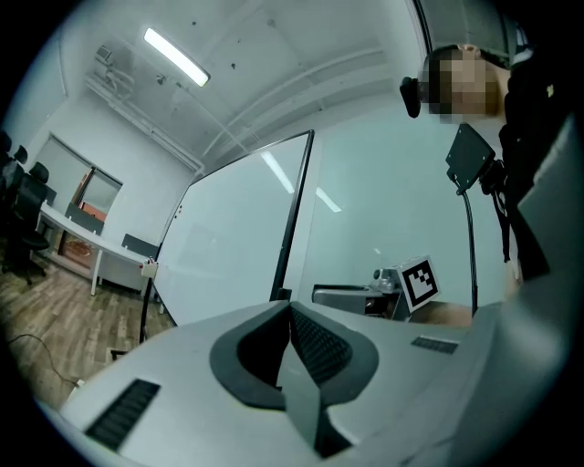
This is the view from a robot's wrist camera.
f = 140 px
camera distance: the whiteboard seen at (229, 241) less than the surface at (212, 169)? Answer in JSON.
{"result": true}
camera distance: the surface at (202, 181) less than the surface at (360, 269)? Answer in JSON.
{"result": false}
camera distance: the surface at (411, 159) less than the surface at (320, 293)? Answer in JSON.
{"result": false}
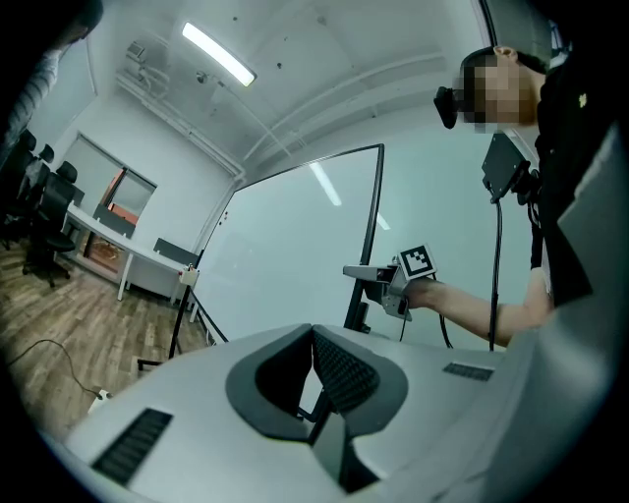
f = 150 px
camera distance: the whiteboard seen at (285, 255) less than the surface at (267, 145)? Answer in JSON.
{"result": true}
camera distance: the surface at (231, 130) less than the surface at (331, 257)? Answer in JSON.
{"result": false}
camera distance: the surface at (363, 315) less than the surface at (438, 286)? Answer in JSON.
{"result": false}
